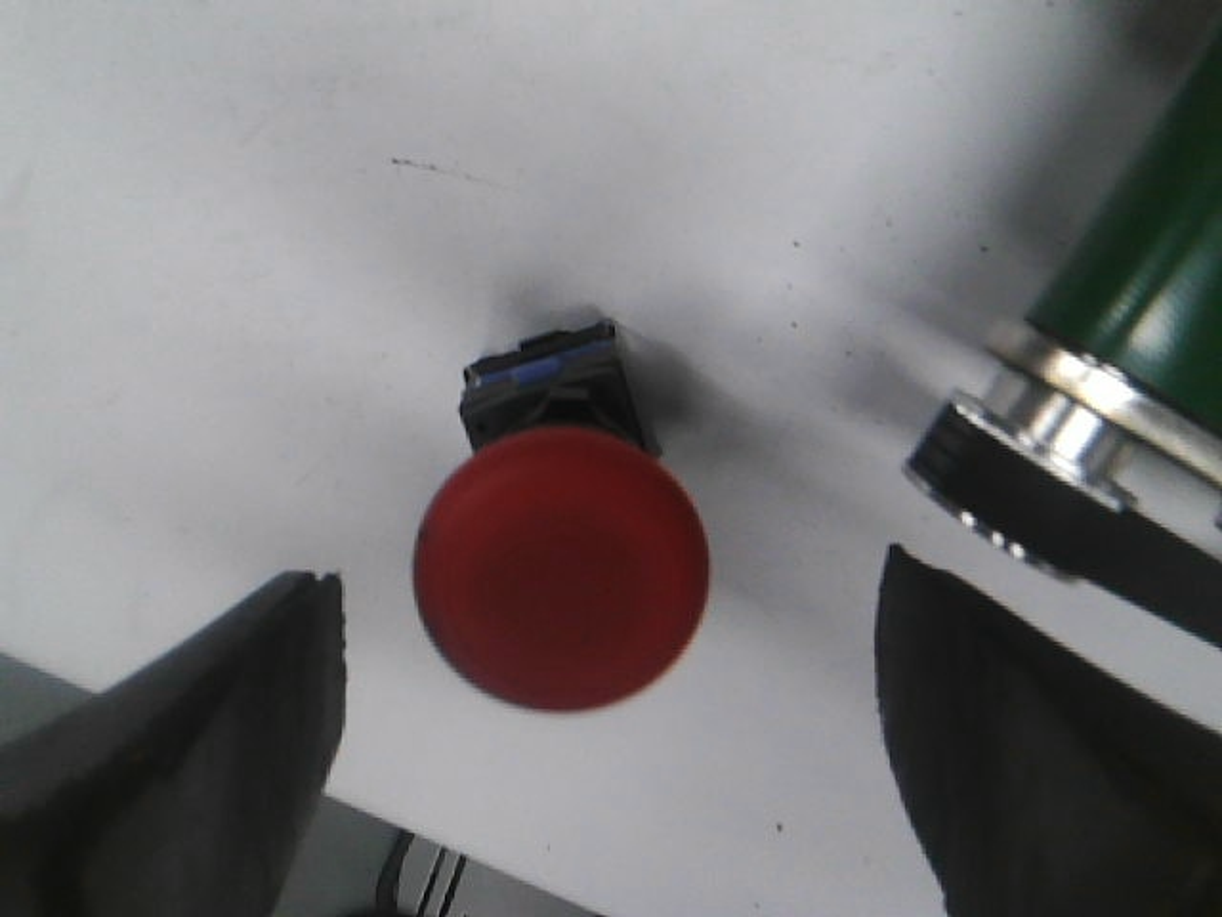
Does a 3 inches opening suffice to grasp the red button across its width? Return a boolean. Answer: True
what is distance of the red button to the camera
(in inches) Roughly is fine. Reply in plain English. Answer: 5 inches, roughly.
